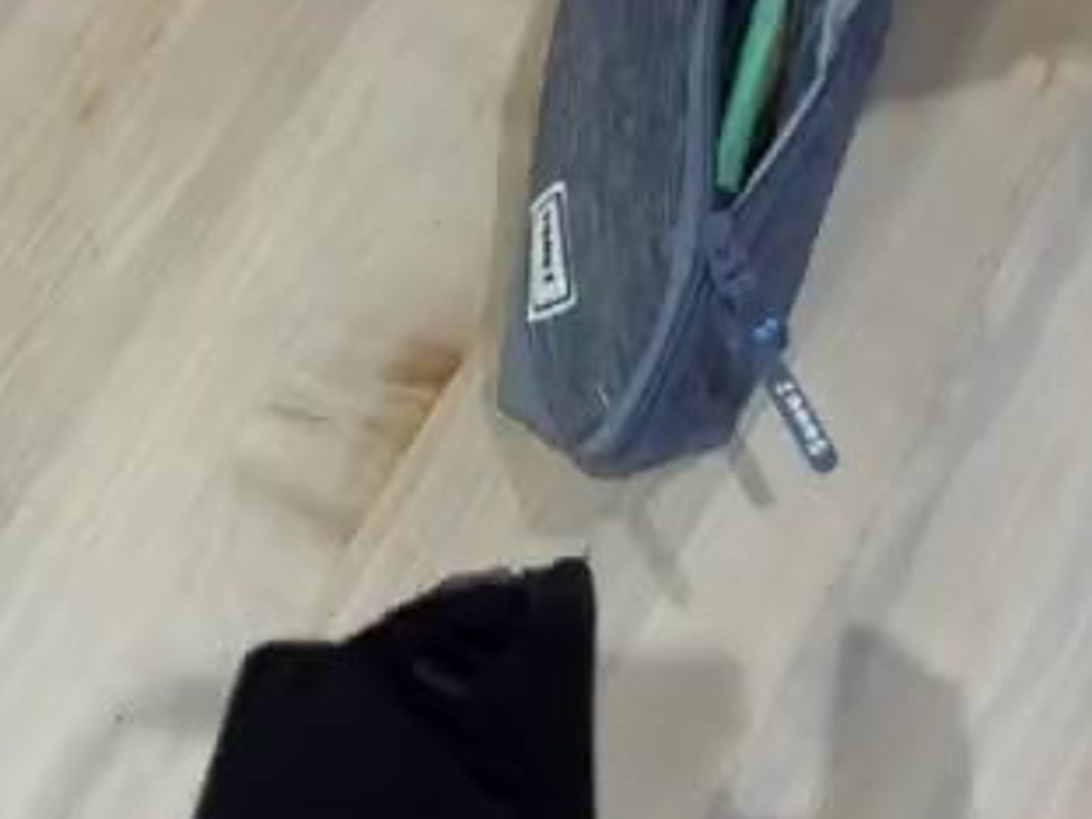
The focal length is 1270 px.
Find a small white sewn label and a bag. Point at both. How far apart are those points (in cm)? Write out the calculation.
Small white sewn label: pixel (551, 299), depth: about 36.7 cm
Bag: pixel (666, 253), depth: about 32.9 cm
Difference across the image: about 3.2 cm
Depth difference = 36.7 - 32.9 = 3.8 cm
Total distance = sqrt(difference across the image^2 + depth difference^2) = sqrt(3.2^2 + 3.8^2) = 5.0 cm
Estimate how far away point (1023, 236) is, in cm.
43.6
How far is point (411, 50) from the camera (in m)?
0.426
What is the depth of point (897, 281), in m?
0.428
